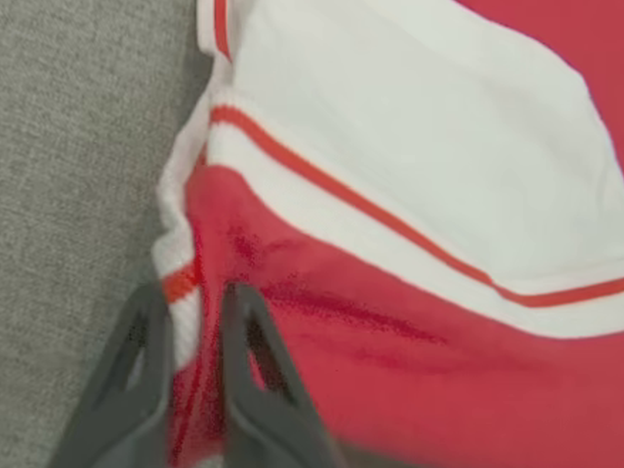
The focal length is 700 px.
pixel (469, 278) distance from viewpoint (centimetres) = 19.0
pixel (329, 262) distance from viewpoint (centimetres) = 15.5
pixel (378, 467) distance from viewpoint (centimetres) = 17.7
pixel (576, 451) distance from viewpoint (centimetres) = 19.9
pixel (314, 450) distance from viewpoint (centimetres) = 7.4
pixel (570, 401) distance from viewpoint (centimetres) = 20.3
